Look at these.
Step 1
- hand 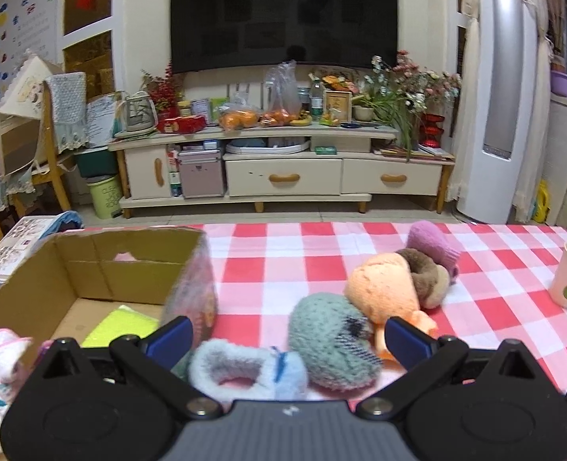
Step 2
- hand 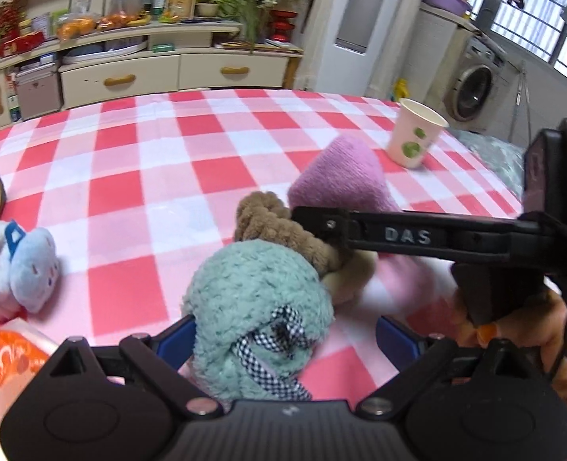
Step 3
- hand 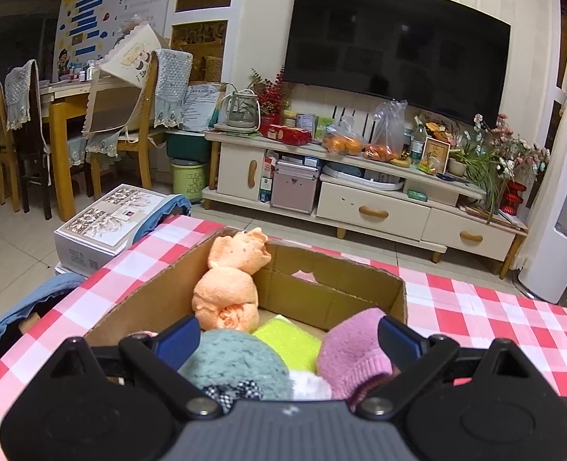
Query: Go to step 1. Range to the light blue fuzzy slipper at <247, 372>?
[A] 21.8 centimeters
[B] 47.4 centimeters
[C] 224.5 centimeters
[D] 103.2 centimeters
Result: [A]
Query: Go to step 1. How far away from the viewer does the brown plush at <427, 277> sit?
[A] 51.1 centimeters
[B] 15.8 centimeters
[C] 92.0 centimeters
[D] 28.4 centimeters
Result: [D]
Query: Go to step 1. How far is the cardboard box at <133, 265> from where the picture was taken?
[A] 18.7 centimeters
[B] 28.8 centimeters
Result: [B]
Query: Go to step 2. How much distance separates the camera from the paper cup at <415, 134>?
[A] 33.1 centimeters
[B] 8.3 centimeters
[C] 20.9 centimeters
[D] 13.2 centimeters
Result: [A]
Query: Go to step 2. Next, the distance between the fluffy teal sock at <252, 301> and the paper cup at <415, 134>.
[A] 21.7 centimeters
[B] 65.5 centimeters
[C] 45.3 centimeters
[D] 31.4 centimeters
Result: [D]
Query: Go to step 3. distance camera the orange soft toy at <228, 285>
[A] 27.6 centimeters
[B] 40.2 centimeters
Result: [A]
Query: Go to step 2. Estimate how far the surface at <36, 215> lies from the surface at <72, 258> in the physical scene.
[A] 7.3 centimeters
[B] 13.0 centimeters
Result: [A]
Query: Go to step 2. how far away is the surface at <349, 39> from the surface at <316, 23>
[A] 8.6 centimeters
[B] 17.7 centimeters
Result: [B]
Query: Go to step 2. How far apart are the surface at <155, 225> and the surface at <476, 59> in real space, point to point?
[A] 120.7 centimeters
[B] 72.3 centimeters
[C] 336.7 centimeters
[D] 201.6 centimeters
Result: [D]
